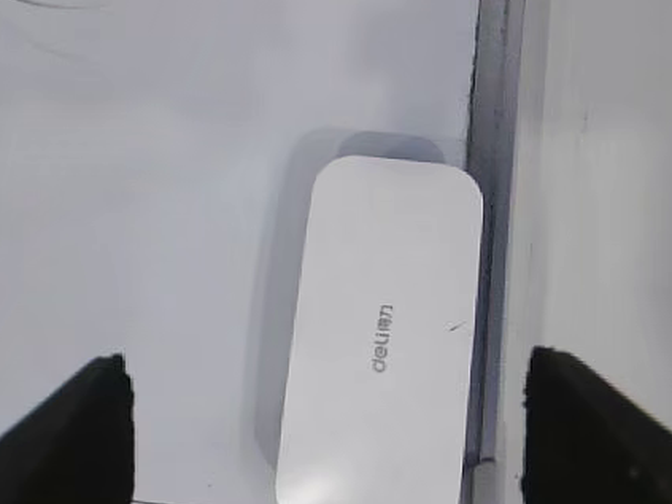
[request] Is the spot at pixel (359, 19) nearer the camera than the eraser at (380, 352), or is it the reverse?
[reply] eraser at (380, 352)
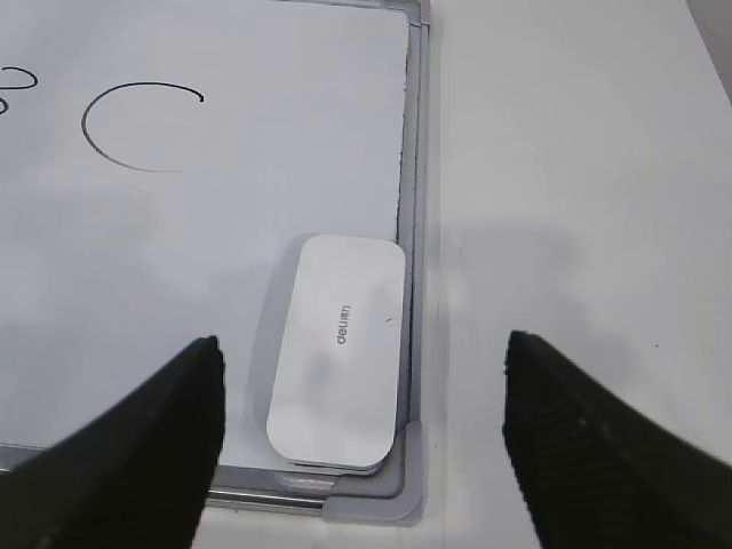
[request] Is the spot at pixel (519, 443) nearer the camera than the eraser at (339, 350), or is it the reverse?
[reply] spot at pixel (519, 443)
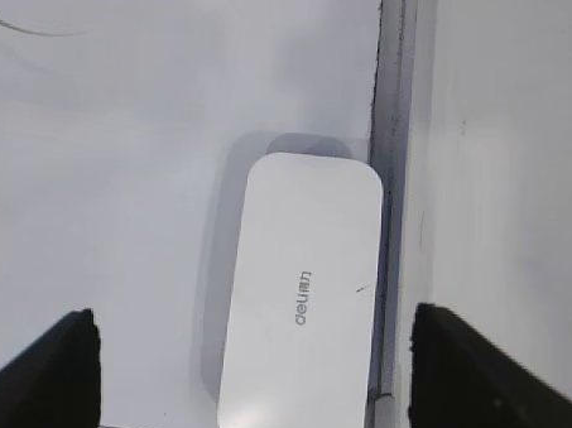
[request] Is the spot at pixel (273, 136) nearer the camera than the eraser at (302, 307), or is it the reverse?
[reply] eraser at (302, 307)
